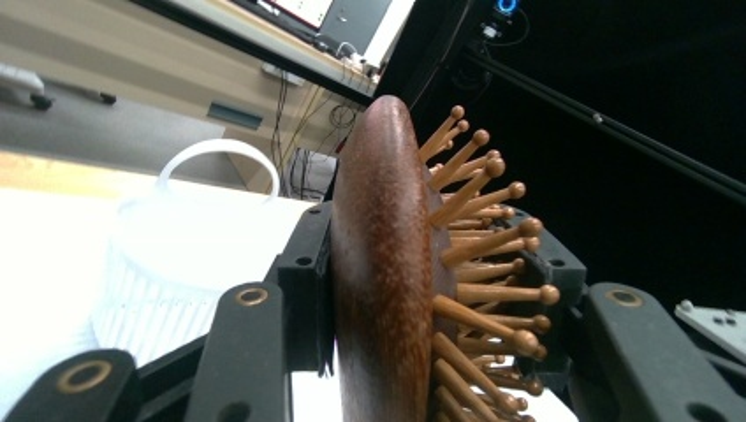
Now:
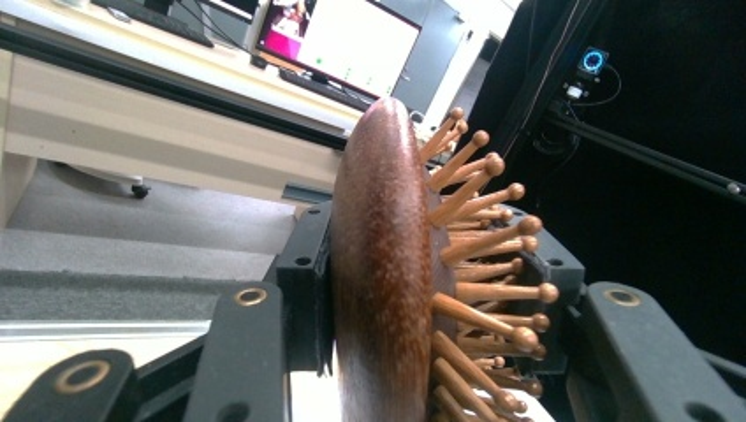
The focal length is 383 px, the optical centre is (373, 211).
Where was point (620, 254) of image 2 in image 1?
[514, 178]
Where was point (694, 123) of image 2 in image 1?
[579, 65]
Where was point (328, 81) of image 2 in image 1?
[258, 1]
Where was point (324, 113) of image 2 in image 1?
[252, 28]
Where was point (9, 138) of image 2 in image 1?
out of view
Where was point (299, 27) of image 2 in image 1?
out of view
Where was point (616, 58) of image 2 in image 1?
[527, 3]
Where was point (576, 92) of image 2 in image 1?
[491, 32]
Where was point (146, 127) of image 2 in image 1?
[49, 19]
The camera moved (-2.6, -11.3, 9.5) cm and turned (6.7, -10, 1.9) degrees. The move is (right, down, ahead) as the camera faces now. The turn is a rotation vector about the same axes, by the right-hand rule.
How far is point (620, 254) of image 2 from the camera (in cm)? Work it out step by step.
In image 1: (514, 178)
Lens distortion: small
Corrected for the turn = (514, 178) rotated by (-6.7, 10, -1.9) degrees = (595, 216)
Disparity in y = 216 − 254 = -38 px
Pixels from centre = 216 − 211 = 5 px
Depth = (focal length × move down − pixels from centre × move ahead) ÷ disparity = (383 × (-11.3) − 5 × 9.5) ÷ (-38) = (-4327.9 − 47.5) ÷ (-38) = -4375.4 ÷ (-38) = 115.1 cm
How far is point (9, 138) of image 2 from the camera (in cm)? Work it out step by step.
In image 1: out of view, so can't triangulate
Depth by eye ≈ 99.5 cm
